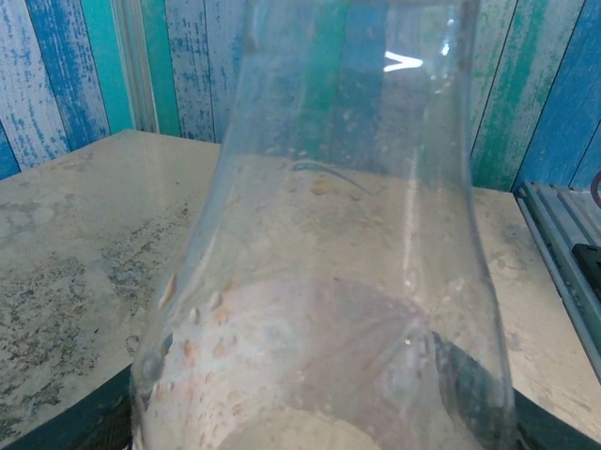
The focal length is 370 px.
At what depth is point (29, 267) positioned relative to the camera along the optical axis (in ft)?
1.159

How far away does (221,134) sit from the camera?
29.29 inches

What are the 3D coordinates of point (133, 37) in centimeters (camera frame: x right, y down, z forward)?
(-31.2, -35.0, 67.3)

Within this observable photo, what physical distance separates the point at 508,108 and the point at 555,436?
2.035 feet

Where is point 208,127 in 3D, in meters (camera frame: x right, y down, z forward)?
(-0.190, -0.199, 0.745)

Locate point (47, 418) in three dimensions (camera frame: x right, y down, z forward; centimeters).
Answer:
(-16.3, 12.3, 23.2)

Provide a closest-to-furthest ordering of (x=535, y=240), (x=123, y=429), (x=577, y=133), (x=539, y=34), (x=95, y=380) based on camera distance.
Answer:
(x=123, y=429) → (x=95, y=380) → (x=535, y=240) → (x=539, y=34) → (x=577, y=133)

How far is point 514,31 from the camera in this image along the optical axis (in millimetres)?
516

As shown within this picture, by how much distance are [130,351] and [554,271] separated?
1.422ft

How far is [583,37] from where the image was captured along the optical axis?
1.639 feet

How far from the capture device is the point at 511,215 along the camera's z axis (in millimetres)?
507

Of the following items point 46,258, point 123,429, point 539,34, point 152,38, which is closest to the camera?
point 123,429

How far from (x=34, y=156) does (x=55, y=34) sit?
19.1 cm

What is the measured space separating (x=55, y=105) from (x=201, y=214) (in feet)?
1.149

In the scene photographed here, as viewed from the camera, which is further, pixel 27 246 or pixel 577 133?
pixel 577 133

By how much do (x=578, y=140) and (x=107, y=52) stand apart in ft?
2.647

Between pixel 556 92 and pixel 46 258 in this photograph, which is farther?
pixel 556 92

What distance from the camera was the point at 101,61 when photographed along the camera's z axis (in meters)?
0.648

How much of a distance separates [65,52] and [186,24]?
205mm

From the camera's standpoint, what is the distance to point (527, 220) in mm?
509

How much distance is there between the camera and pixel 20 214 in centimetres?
43.4

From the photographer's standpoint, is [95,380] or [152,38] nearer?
[95,380]

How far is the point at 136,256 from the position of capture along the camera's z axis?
0.379 metres
